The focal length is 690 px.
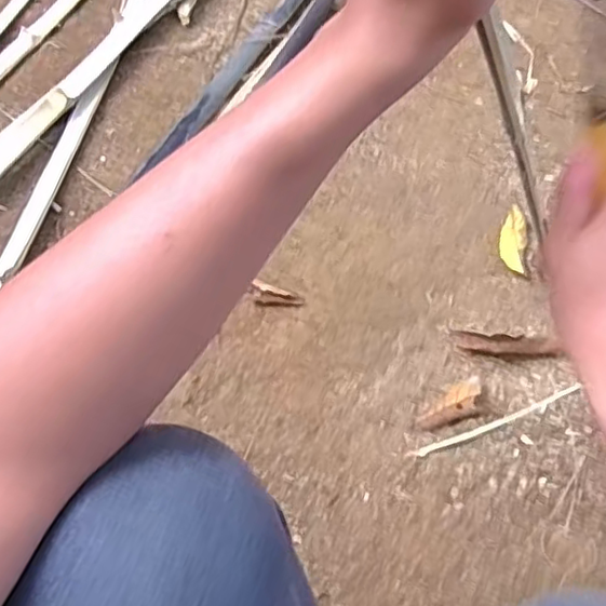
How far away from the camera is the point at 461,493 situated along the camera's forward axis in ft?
2.59

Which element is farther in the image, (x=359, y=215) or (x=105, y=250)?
(x=359, y=215)

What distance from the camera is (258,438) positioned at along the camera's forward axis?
803 mm

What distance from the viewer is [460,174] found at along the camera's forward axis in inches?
38.86

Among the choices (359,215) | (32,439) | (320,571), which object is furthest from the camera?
(359,215)

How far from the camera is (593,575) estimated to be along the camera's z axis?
745 mm

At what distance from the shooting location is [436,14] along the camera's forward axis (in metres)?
0.24

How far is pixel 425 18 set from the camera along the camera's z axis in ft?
0.80

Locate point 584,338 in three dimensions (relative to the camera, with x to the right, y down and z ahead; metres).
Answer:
(0.139, 0.015, 0.347)

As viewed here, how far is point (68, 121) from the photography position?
998 millimetres

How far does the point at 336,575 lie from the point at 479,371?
284mm

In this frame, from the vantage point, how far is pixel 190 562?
0.929 ft

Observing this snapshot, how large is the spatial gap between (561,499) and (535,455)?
50 millimetres

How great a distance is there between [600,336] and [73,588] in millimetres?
256

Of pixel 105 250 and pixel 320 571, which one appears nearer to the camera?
pixel 105 250

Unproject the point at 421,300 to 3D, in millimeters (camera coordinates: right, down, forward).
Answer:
(152, -8, 892)

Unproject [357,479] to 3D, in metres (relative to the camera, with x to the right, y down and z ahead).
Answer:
(0.058, 0.184, 0.788)

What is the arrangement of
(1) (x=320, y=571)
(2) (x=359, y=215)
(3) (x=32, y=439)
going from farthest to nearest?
(2) (x=359, y=215) > (1) (x=320, y=571) > (3) (x=32, y=439)

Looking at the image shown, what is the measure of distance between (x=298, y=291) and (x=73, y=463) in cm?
61.3

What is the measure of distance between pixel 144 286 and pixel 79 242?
1.52 inches

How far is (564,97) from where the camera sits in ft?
3.54

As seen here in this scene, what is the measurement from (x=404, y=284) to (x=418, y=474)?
9.28 inches

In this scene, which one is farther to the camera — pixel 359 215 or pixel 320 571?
pixel 359 215
